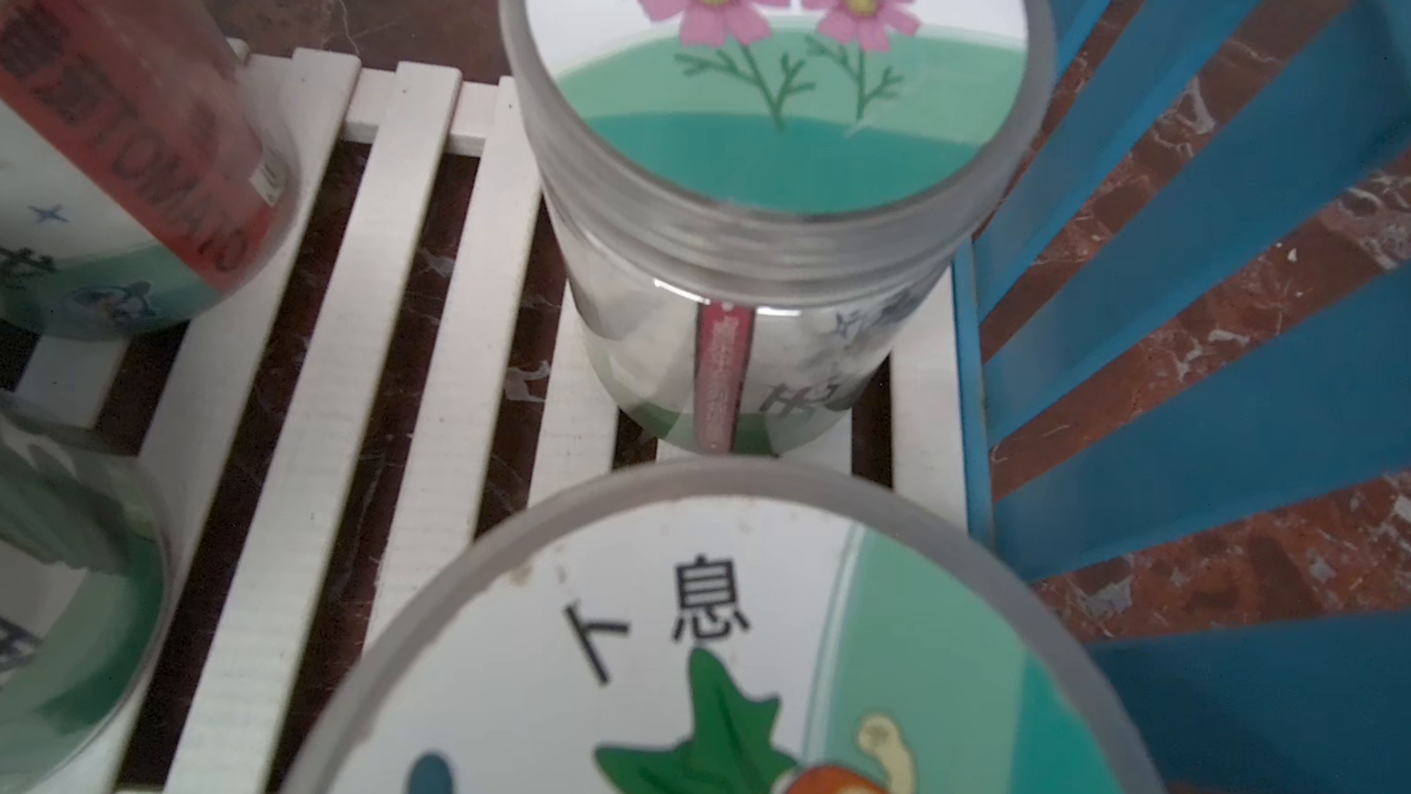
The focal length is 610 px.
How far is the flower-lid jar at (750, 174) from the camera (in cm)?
8.8
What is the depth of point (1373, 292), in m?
0.072
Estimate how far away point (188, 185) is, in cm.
14.0
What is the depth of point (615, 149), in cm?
8.2
